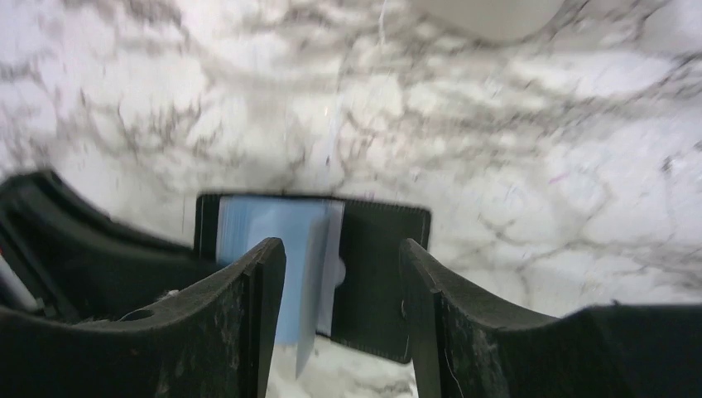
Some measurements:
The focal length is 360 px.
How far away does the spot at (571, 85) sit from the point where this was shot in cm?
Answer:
About 19.8 cm.
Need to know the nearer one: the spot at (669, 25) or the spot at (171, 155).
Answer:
It looks like the spot at (669, 25) is nearer.
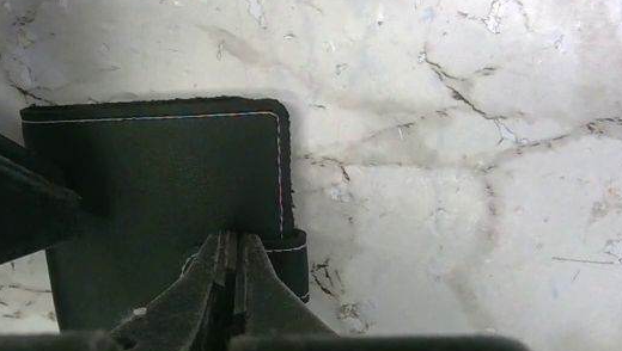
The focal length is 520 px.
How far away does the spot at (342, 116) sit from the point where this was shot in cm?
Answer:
About 15.3 cm.
